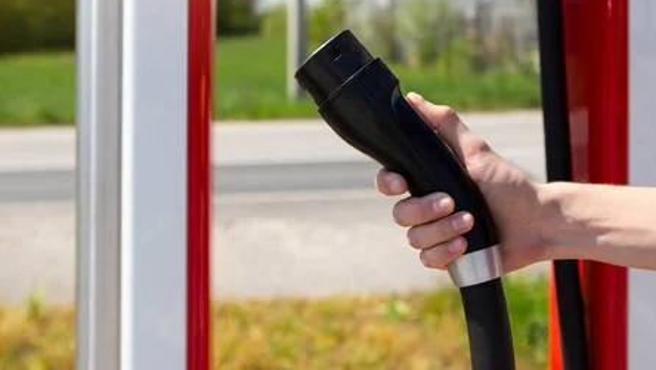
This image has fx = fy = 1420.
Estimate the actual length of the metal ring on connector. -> 4.4 cm
